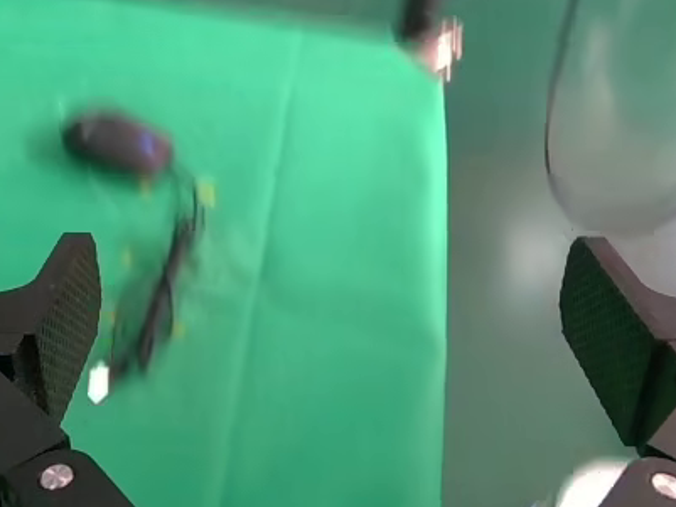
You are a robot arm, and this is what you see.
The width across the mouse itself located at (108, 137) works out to 5 cm.
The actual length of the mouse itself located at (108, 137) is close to 10 cm.
